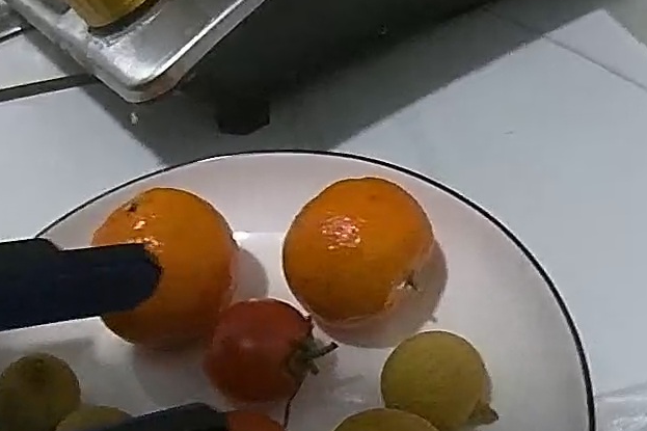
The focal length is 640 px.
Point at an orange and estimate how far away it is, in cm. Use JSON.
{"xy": [187, 236], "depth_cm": 16.0}
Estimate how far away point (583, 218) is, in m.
0.214
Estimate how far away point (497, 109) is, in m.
0.260
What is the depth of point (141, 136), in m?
0.270
